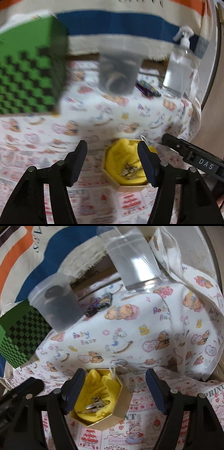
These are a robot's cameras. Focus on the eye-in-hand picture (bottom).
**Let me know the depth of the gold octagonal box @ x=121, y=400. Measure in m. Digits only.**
0.141

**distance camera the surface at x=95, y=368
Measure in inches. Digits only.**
8.6

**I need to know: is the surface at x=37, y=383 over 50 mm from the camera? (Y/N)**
Y

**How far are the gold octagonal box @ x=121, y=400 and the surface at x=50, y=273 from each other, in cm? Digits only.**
31.1

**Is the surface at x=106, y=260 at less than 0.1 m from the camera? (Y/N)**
N

